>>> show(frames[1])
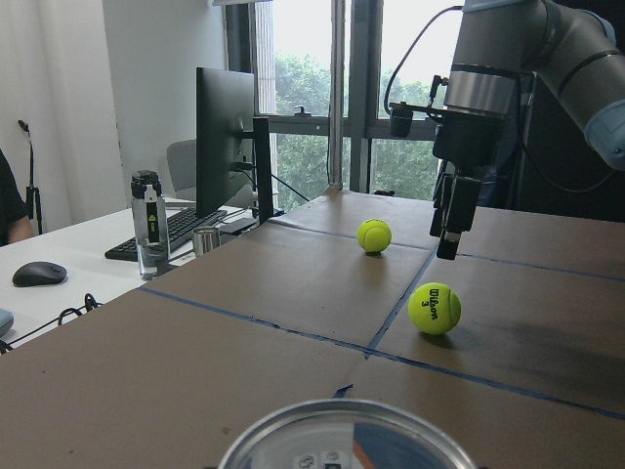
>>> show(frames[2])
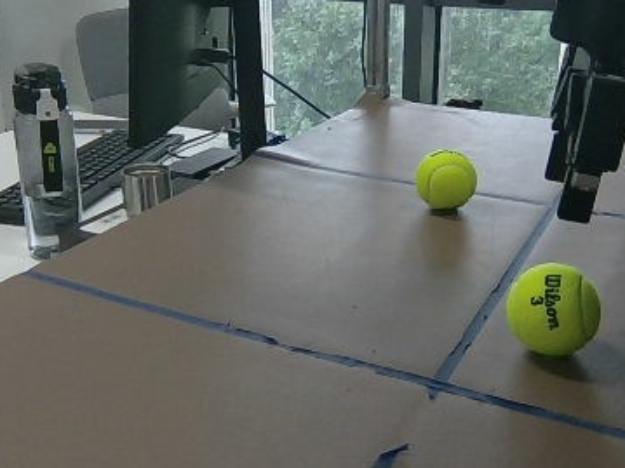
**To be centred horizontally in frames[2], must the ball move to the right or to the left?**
left

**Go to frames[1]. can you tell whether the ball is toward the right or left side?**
right

